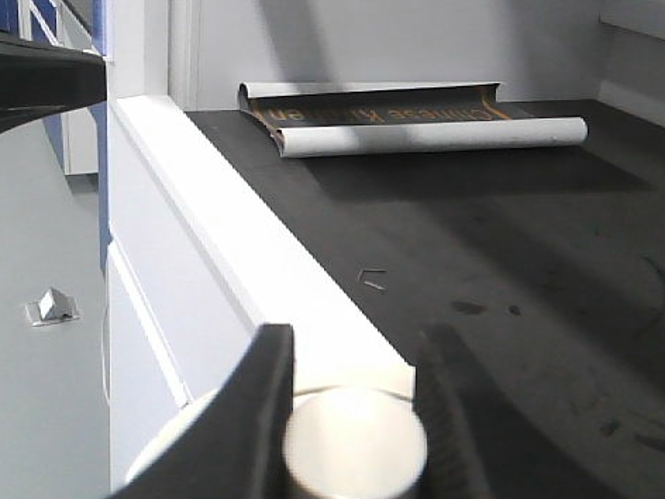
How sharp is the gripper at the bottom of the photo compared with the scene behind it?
The gripper is blurry, while the scene behind it is sharper.

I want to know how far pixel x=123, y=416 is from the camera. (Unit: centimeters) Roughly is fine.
106

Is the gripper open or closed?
Partly open

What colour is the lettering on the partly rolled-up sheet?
Orange

